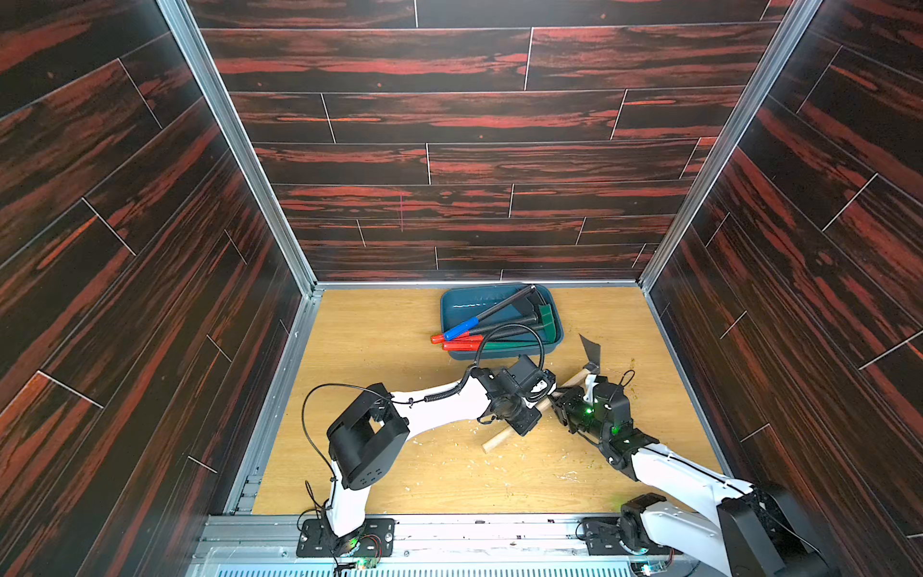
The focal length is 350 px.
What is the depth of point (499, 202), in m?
1.006
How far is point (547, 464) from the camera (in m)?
0.852
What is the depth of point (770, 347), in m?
0.755
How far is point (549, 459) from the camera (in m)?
0.862
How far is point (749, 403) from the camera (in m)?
0.815
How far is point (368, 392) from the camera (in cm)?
50.3
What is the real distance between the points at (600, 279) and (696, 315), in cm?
36.3
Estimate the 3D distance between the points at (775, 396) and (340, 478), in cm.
87.6
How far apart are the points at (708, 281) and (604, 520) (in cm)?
67.8
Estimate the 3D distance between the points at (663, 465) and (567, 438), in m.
0.341
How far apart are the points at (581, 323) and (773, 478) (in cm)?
57.2
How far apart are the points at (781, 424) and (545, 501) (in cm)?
51.8
